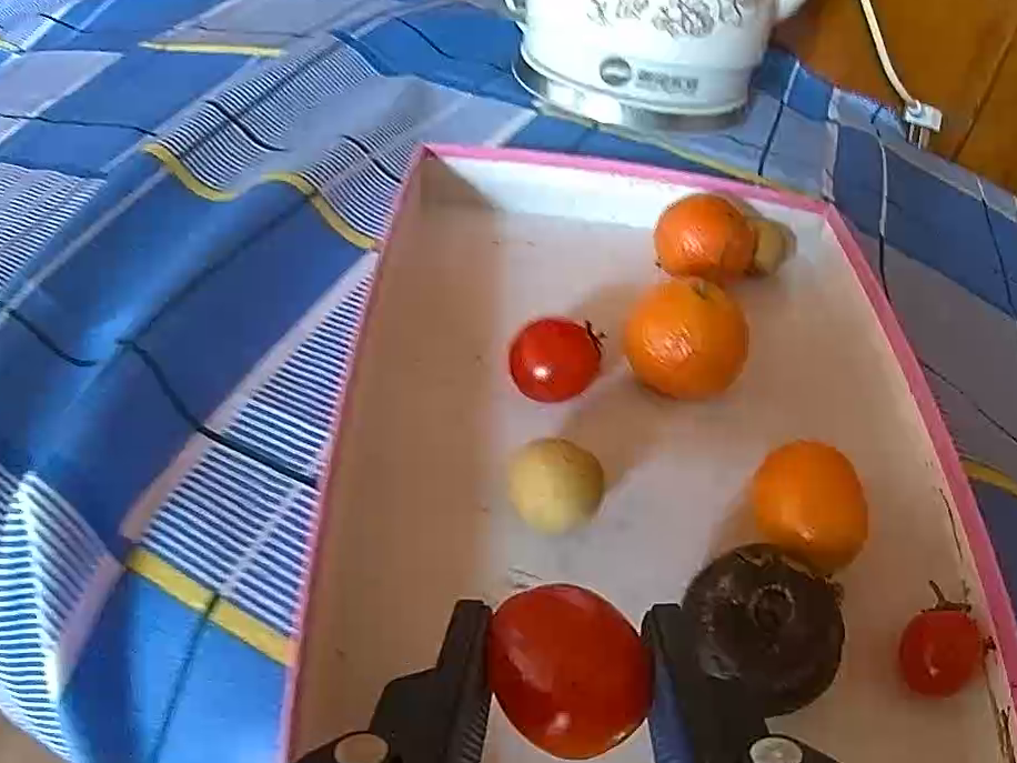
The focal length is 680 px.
Query: From the camera, which is not to the left of the other, the red fruit at (943, 643) or the red tomato at (566, 664)?
Result: the red fruit
Query: Suppose the red fruit at (943, 643) moved straight down the image without any sideways drift. Would it end up in the right half of the frame?
Result: yes
Query: If the camera's view of one object were obstructed by the other after lining them up, which would be getting obstructed, the red tomato at (566, 664) or the red fruit at (943, 643)?
Result: the red fruit
